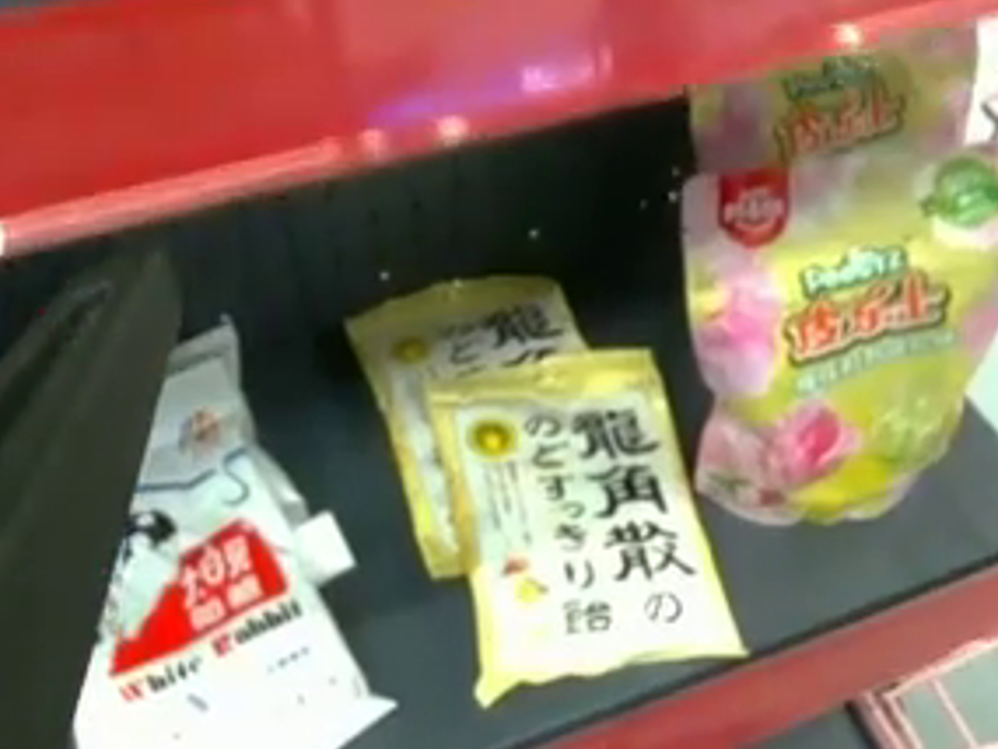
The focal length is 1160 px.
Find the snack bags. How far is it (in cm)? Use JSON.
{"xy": [579, 498], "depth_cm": 59.5}
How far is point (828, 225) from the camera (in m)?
0.527
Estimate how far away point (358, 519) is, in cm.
61.4
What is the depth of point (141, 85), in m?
0.210
